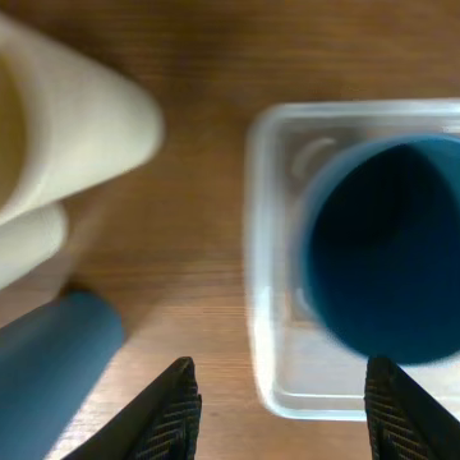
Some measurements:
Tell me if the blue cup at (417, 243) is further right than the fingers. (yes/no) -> yes
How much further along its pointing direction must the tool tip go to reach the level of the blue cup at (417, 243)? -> Something like 165 mm.
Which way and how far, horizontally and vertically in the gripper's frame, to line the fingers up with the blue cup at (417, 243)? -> The gripper should go 85 mm to the right and 52 mm down.
